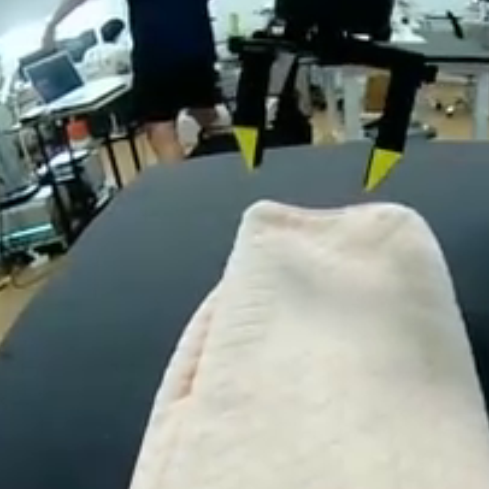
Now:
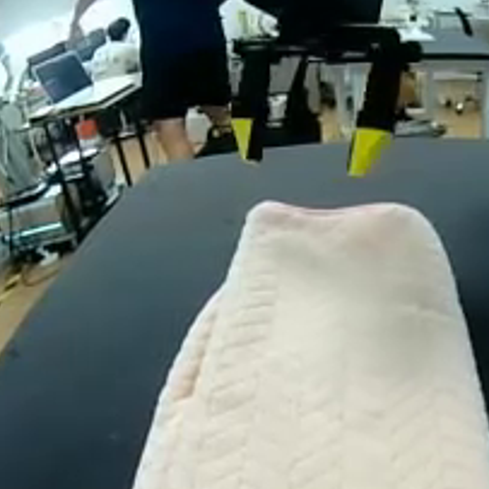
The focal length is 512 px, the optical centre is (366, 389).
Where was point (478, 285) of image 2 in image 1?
[475, 286]
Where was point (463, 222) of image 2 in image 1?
[460, 223]
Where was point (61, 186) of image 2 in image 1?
[51, 188]
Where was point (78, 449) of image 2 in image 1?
[73, 450]
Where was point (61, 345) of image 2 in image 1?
[55, 346]
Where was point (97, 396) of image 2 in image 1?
[92, 397]
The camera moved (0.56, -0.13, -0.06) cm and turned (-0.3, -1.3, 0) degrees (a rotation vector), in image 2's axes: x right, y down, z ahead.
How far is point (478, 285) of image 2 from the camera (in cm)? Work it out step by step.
Match in image 1: (475, 286)
Lens distortion: small
Corrected for the turn = (475, 286) rotated by (0.3, 1.3, 0) degrees = (487, 283)
Shift in x = 487 - 478 = 9 px, too small to triangulate
Estimated depth ≈ 40.3 cm
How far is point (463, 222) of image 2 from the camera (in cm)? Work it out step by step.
Match in image 1: (460, 223)
Lens distortion: too large to triangulate
Estimated depth ≈ 48.3 cm
